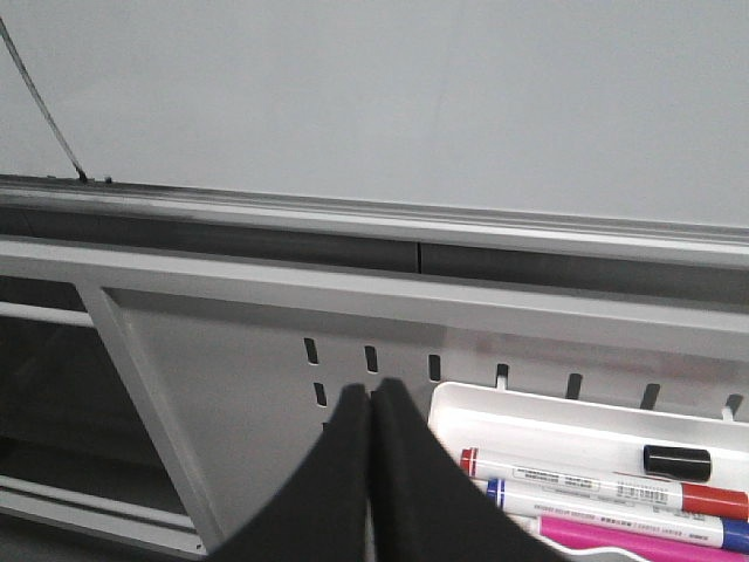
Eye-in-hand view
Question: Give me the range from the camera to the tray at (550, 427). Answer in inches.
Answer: 13.7 in

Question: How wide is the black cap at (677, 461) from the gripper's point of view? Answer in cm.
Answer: 1.7 cm

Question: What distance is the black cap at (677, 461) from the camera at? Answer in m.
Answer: 0.317 m

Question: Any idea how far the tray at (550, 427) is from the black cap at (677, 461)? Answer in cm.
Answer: 6.8 cm

